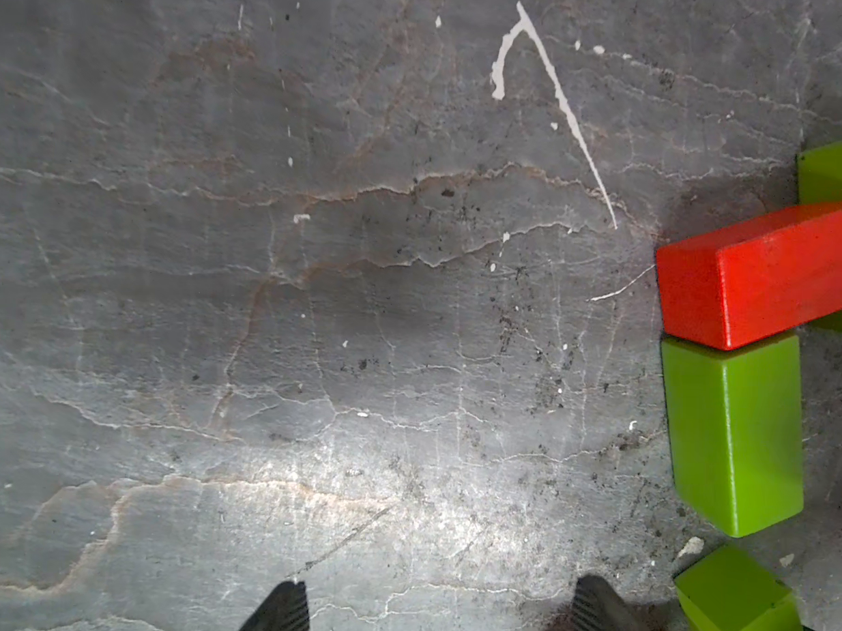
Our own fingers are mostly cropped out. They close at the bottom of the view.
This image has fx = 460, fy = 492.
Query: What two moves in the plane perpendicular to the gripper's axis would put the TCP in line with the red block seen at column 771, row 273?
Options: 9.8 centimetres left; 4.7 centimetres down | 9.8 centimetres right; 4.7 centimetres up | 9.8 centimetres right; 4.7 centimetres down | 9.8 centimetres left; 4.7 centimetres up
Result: 9.8 centimetres right; 4.7 centimetres up
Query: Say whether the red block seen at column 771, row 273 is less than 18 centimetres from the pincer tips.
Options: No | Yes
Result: Yes
